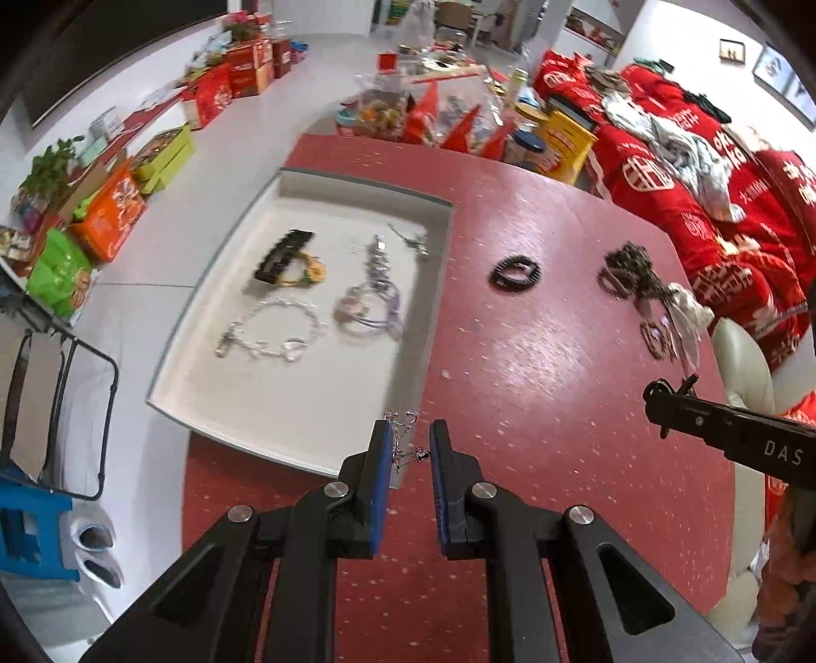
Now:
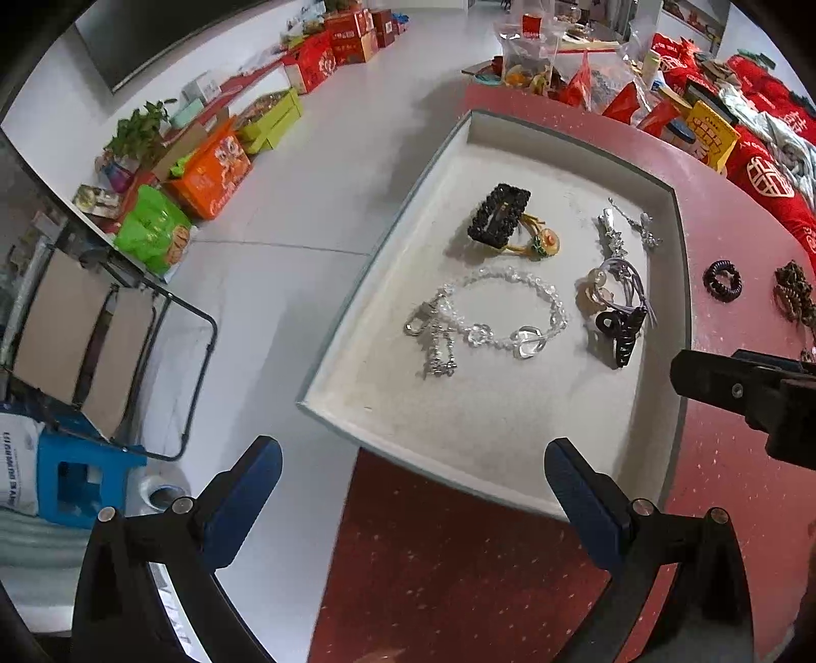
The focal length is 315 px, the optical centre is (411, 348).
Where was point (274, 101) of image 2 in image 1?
[169, 139]
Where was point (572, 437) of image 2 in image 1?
[329, 415]
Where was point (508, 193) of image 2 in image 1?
[295, 237]
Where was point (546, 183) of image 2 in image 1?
[336, 221]
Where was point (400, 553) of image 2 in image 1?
[221, 507]
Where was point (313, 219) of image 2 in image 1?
[197, 258]
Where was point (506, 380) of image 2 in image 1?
[276, 377]
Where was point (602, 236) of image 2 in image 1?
[370, 259]
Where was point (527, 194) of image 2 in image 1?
[310, 235]
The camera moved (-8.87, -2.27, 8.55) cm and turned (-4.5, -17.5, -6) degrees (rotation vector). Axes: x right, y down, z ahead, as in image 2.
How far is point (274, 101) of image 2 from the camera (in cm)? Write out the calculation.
In image 1: (169, 139)
Lens distortion: too large to triangulate
Estimated depth ≈ 105.4 cm
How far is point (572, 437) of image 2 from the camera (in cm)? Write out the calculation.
In image 1: (329, 415)
Lens distortion: too large to triangulate
Estimated depth ≈ 16.3 cm
